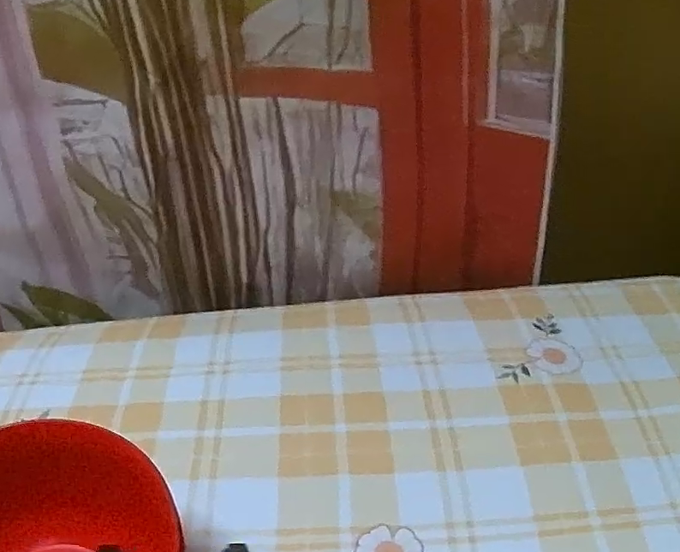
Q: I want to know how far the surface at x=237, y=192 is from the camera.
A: 39.2 cm.
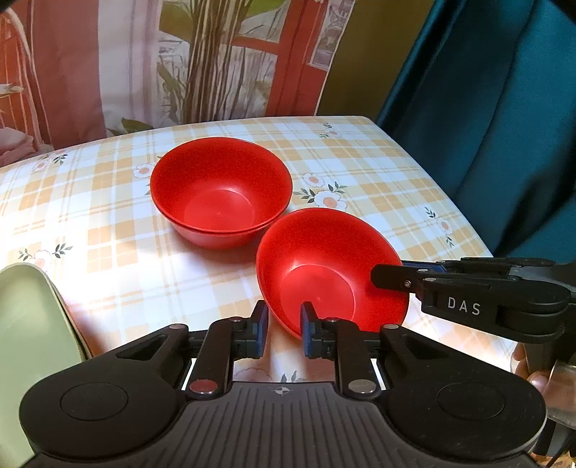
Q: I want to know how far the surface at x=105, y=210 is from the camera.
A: 22.8 cm.
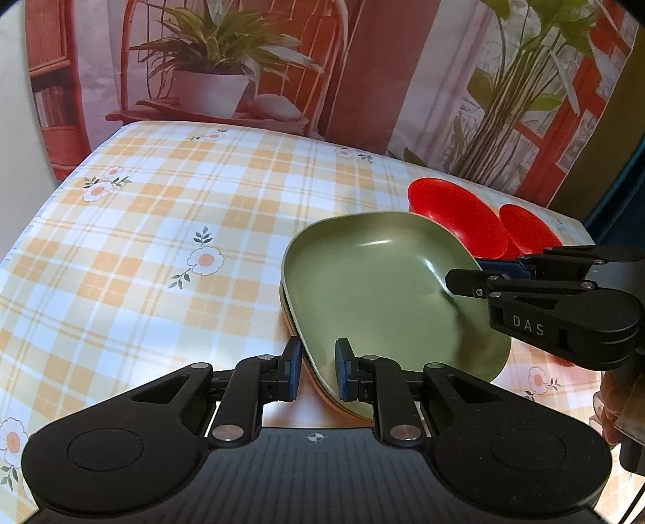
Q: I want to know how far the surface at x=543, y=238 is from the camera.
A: 31.4 cm.
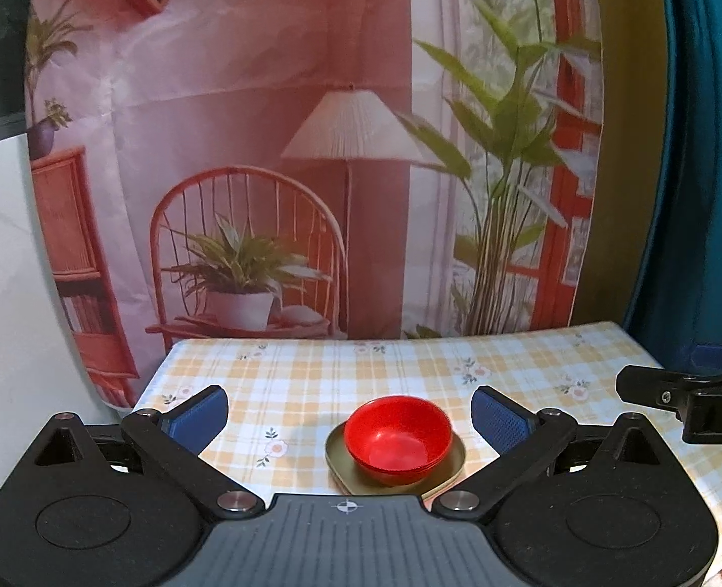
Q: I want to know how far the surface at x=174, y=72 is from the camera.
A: 54.9 cm.
